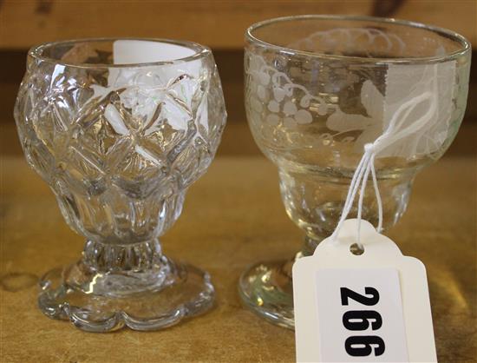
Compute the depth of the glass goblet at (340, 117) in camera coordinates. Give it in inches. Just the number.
16.7
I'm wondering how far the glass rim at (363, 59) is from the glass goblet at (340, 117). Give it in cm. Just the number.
2.4
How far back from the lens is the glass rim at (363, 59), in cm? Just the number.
41.3
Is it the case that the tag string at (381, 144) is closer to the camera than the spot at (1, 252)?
yes
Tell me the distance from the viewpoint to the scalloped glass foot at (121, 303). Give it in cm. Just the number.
45.8
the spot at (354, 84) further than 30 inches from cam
no
